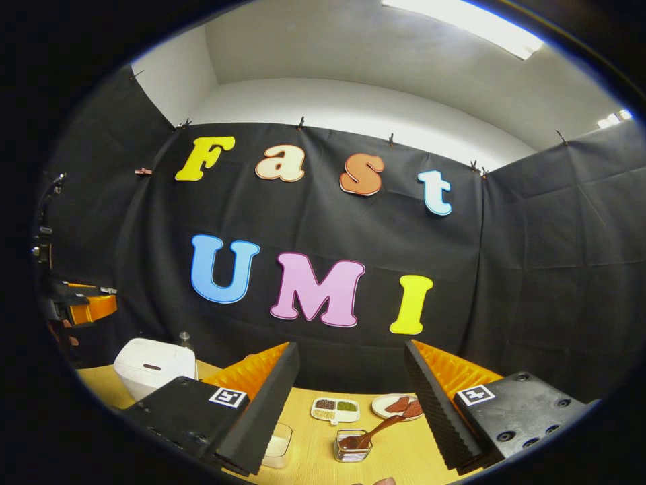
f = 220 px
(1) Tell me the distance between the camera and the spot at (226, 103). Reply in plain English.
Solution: About 116.4 centimetres from the camera.
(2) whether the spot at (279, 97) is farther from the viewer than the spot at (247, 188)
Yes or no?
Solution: yes
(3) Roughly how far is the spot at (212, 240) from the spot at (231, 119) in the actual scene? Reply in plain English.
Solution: I get 95.7 centimetres.
